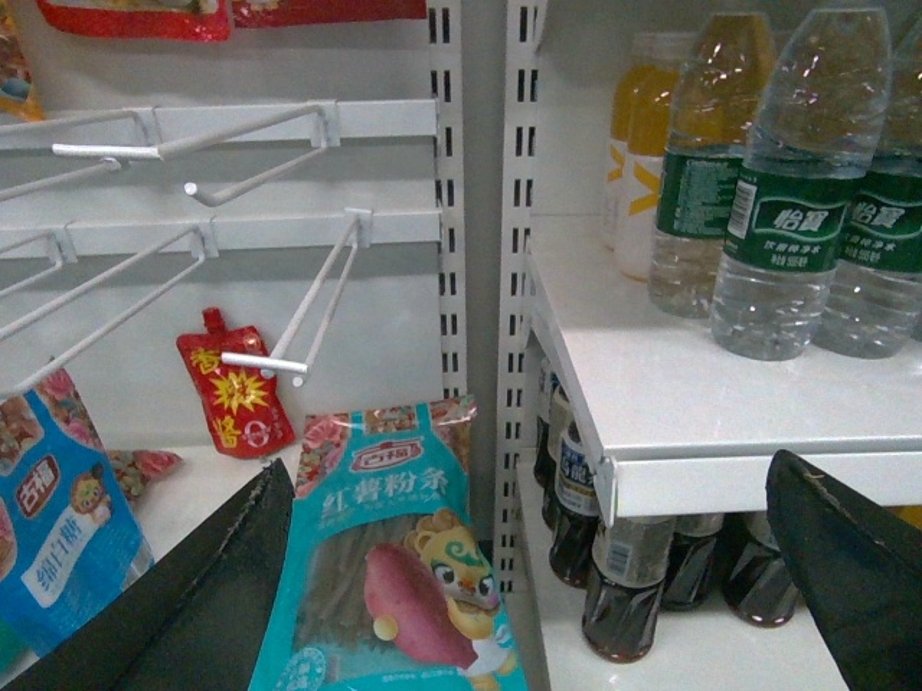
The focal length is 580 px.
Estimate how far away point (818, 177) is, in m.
0.311
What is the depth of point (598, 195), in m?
0.581
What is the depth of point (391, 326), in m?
0.641
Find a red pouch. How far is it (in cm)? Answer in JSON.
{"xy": [245, 413], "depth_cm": 64.7}
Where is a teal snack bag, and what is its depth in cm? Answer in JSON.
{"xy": [389, 601], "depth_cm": 44.2}
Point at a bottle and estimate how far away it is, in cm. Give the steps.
Location: (811, 143)
Endpoints: (744, 160), (851, 194)
Size in pixels = √((851 − 744)² + (194 − 160)²) = 112 px
True size ≈ 6.0 cm
Depth = focal length × true size / size in pixels = 580 × 6.0 / 112 = 31.1 cm
